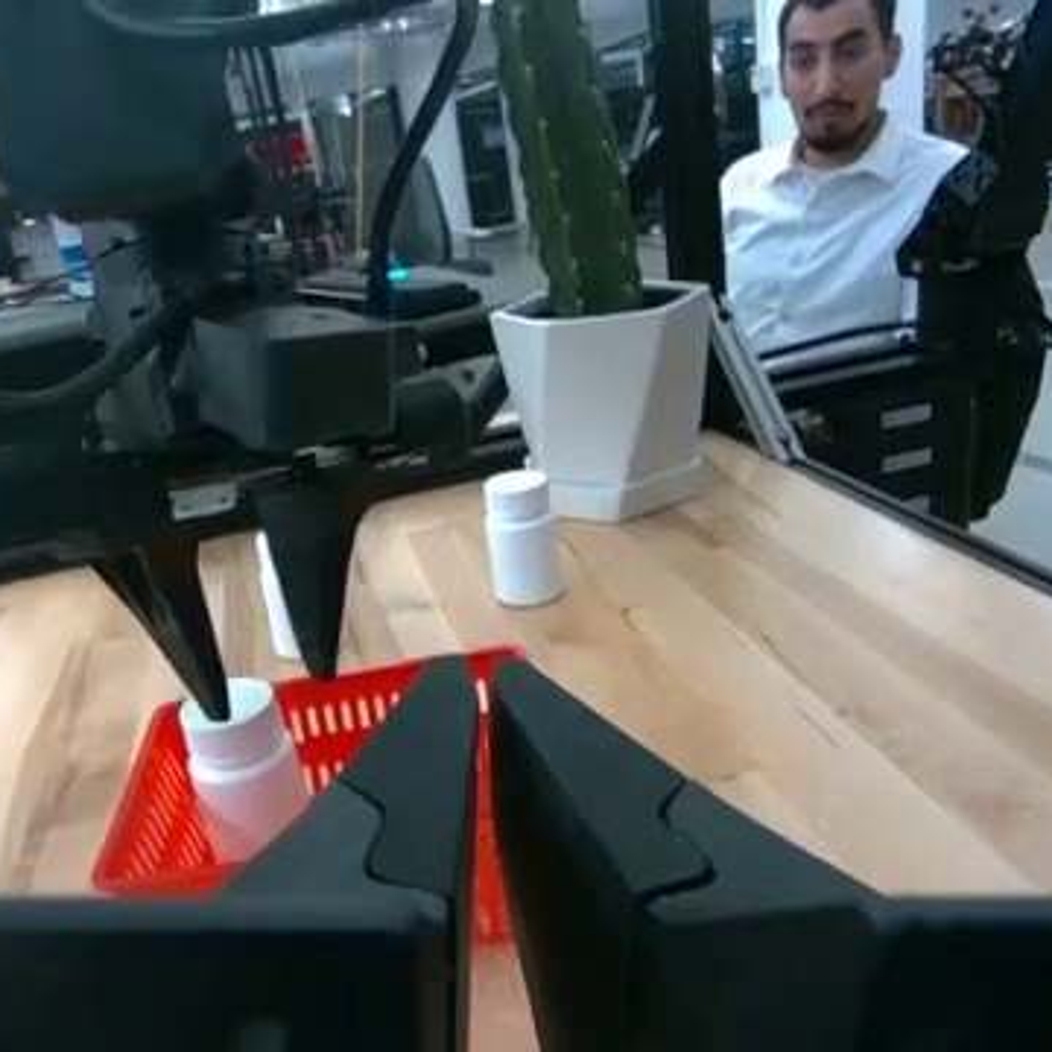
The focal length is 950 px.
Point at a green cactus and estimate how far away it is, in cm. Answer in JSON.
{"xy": [550, 89], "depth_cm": 58.6}
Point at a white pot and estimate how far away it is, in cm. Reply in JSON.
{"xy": [603, 375], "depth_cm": 59.2}
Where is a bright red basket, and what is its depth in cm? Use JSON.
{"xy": [156, 851], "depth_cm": 32.7}
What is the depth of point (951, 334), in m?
0.788
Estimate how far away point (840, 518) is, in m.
0.558
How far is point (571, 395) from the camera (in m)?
0.604
